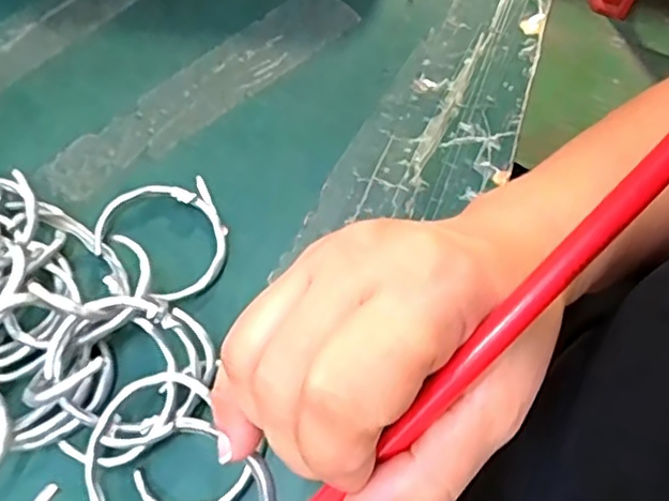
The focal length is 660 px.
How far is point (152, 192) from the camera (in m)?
0.332
